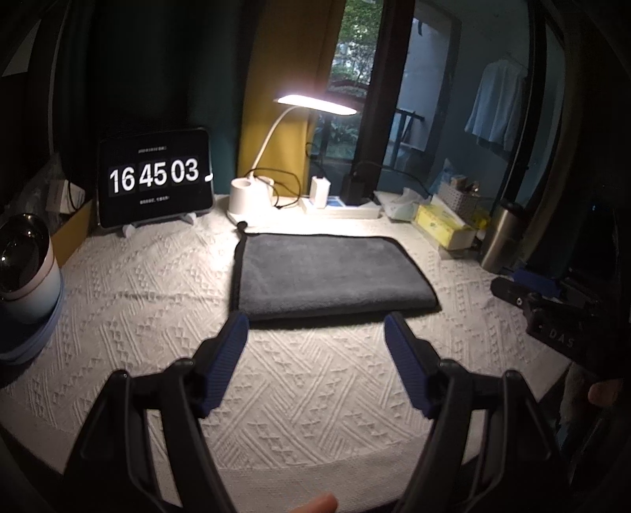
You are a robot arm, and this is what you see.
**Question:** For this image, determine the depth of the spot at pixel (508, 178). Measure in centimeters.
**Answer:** About 85.3 cm.

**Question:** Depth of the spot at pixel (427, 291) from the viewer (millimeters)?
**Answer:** About 344 mm.

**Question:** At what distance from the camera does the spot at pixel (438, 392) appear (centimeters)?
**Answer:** About 6.6 cm.

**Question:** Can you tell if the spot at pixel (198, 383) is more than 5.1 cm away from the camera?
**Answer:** Yes.

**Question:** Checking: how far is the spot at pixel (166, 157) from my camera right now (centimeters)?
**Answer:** About 38.6 cm.

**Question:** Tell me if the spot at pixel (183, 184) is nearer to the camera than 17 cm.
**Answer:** No.

